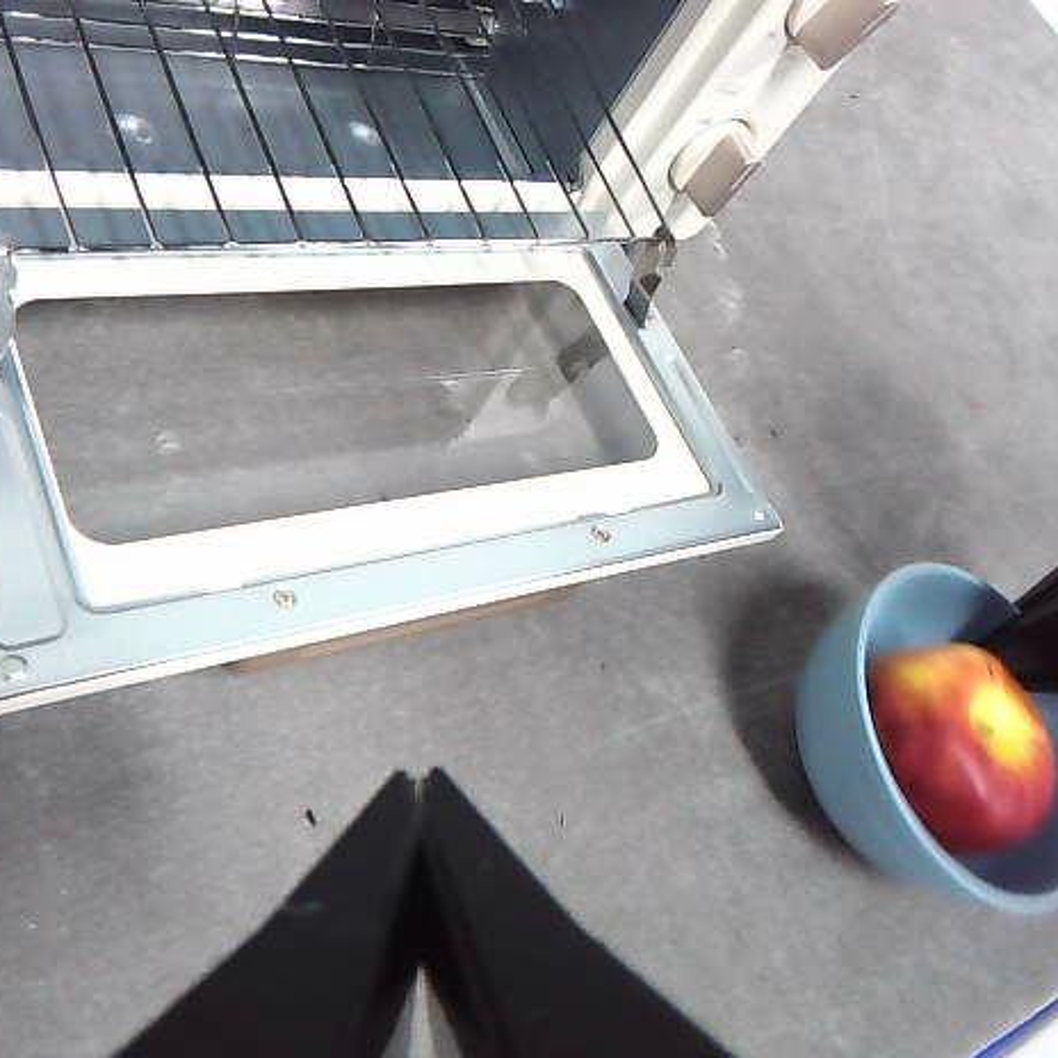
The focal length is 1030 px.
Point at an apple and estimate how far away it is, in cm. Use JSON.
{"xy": [958, 728], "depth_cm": 36.8}
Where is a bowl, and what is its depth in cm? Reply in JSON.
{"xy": [929, 603], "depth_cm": 41.6}
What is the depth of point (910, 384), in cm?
57.7
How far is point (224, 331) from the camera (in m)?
0.403
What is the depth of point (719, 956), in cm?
35.6
